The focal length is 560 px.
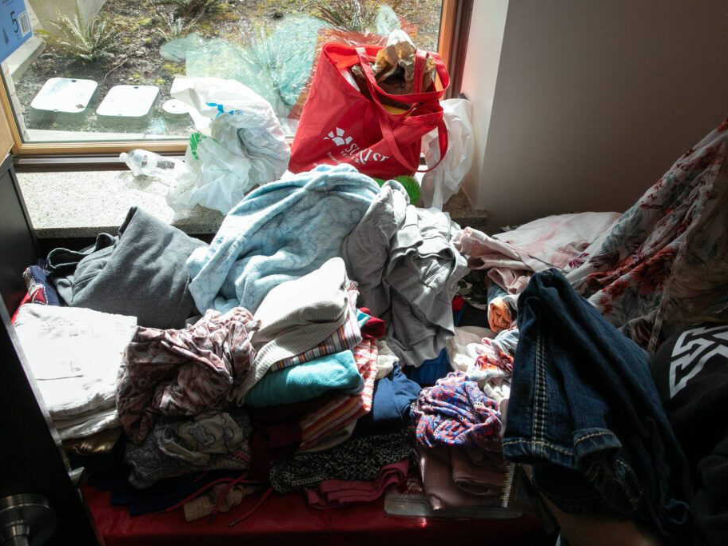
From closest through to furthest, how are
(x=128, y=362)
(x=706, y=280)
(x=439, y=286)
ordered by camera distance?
(x=706, y=280)
(x=128, y=362)
(x=439, y=286)

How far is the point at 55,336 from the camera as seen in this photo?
109cm

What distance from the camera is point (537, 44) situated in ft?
4.36

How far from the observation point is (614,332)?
78 centimetres

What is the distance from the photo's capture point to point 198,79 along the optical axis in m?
1.43

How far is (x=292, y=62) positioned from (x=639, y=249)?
1087mm

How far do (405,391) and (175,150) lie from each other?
1.09 m

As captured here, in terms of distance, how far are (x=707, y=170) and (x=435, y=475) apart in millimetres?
741

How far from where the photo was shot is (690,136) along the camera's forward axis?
1472 mm

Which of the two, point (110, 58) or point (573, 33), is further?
point (110, 58)

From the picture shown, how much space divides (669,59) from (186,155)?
126cm

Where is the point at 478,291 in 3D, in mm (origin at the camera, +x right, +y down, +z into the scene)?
(279, 45, 1354)

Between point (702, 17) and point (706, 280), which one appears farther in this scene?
point (702, 17)

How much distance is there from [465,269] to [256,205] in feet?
1.62

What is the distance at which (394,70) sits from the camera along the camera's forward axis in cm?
141

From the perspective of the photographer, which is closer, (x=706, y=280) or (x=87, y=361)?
(x=706, y=280)

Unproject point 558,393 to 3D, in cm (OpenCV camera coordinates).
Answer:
(25, 15, 71)

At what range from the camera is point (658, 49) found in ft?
4.43

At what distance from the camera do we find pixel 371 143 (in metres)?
1.48

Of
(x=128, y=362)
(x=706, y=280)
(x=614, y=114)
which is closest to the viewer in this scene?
(x=706, y=280)

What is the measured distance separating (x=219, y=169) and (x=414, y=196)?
1.71ft

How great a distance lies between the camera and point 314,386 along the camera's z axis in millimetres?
972

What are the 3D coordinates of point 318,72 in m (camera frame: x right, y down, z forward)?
(-0.12, -0.52, 1.43)
